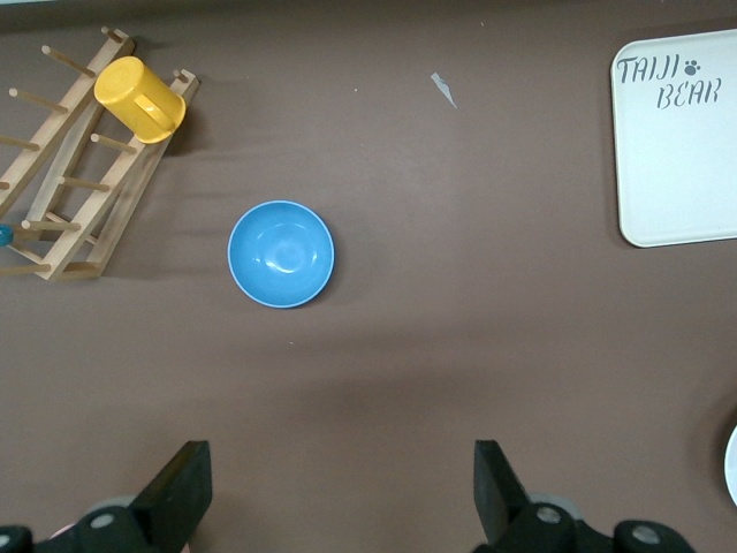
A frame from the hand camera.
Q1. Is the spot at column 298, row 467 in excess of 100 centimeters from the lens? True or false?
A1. False.

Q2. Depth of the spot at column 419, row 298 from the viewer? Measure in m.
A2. 0.607 meters.

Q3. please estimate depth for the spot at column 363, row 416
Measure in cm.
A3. 62.2 centimeters.

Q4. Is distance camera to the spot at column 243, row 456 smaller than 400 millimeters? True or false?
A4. False.

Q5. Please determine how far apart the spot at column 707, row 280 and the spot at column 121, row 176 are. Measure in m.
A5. 0.777 meters.

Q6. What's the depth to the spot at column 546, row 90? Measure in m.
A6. 0.581 meters.

